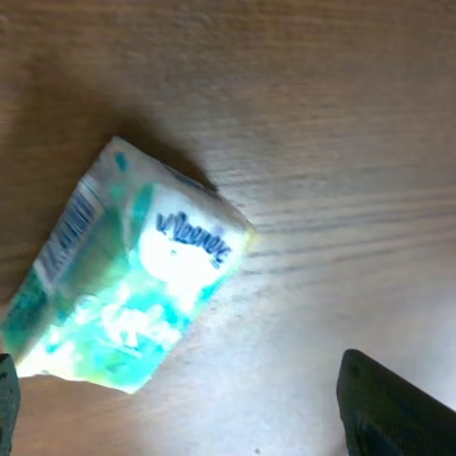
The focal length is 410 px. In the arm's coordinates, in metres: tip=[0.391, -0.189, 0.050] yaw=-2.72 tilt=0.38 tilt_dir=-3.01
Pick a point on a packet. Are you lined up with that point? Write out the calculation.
Packet: at (145, 248)
Spot straight below the gripper: (146, 307)
Offset right in the picture ≈ 0.000 m
Offset up in the picture ≈ 0.020 m
Picture right, in the arm's axes = (cos(yaw), sin(yaw)) = (cos(-2.72), sin(-2.72)) = (-0.912, -0.409)
Picture up, in the arm's axes = (-sin(yaw), cos(yaw)) = (0.409, -0.912)
Move = offset right · picture right + offset up · picture up = 0.000 · (-0.912, -0.409) + 0.020 · (0.409, -0.912) = (0.008, -0.018) m
Goal = tip + move = (0.391, -0.189) + (0.008, -0.018) = (0.399, -0.207) m
Length of the move = √(0.008² + (-0.018)²) = 0.01970 m
Lined up (within 0.02 m)? 0.01970 < 0.02, so yes
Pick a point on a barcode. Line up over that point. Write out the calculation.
Barcode: at (76, 217)
Spot straight below the gripper: (146, 307)
Offset right in the picture ≈ -0.013 m
Offset up in the picture ≈ 0.019 m
Picture right, in the arm's axes = (cos(yaw), sin(yaw)) = (cos(-2.72), sin(-2.72)) = (-0.912, -0.409)
Picture up, in the arm's axes = (-sin(yaw), cos(yaw)) = (0.409, -0.912)
Move = offset right · picture right + offset up · picture up = -0.013 · (-0.912, -0.409) + 0.019 · (0.409, -0.912) = (0.020, -0.012) m
Goal = tip + move = (0.391, -0.189) + (0.020, -0.012) = (0.411, -0.201) m
Length of the move = √(0.020² + (-0.012)²) = 0.023 m
Lined up before the move (within 0.02 m)? 0.023 ≥ 0.02, so no
